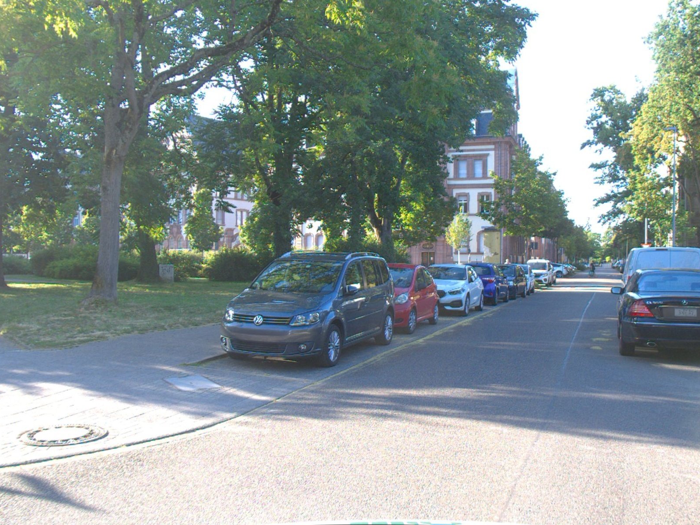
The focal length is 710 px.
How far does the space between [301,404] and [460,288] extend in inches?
509

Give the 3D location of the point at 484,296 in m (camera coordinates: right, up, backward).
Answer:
(4.48, -1.08, -23.42)

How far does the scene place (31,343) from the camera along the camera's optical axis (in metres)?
12.3

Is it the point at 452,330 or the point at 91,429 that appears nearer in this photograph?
the point at 91,429

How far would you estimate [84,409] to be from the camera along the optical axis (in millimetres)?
7665

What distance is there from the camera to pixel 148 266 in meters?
37.2

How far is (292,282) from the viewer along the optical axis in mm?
12708

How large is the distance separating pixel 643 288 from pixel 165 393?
7.42 m

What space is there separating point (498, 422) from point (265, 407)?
8.78 ft

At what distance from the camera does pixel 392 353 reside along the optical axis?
12.2m

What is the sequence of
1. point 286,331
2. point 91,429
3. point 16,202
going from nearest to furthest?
point 91,429 → point 286,331 → point 16,202

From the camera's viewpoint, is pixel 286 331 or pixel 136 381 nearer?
pixel 136 381

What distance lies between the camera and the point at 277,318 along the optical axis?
1023 centimetres

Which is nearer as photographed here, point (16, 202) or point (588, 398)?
point (588, 398)

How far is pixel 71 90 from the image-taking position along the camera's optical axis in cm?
1972

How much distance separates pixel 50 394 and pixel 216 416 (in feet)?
7.38

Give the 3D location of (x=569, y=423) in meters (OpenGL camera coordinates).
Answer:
(2.10, -1.47, -6.73)

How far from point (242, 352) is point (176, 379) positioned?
1437 mm

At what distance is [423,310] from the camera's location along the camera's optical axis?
16.3 meters

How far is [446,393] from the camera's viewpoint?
8.44 meters

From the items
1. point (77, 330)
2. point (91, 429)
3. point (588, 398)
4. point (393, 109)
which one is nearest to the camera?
point (91, 429)

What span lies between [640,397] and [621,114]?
7680 centimetres

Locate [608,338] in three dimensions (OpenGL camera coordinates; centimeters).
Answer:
(527, -148, -1429)
